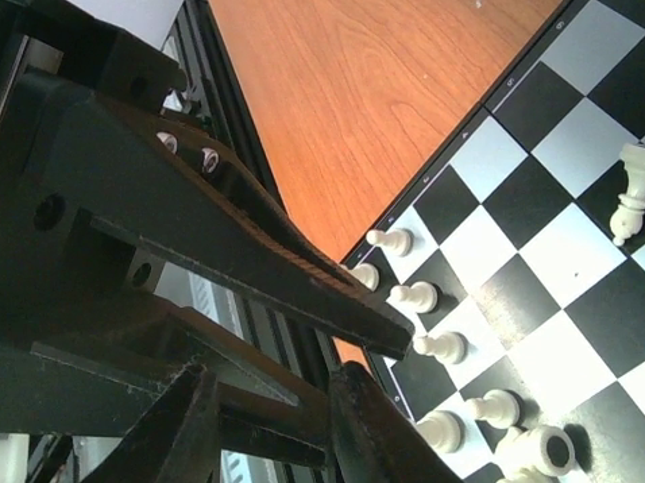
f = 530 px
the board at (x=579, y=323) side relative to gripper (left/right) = right
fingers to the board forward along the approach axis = 10 cm
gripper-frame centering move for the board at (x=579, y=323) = right 12 cm / down 6 cm
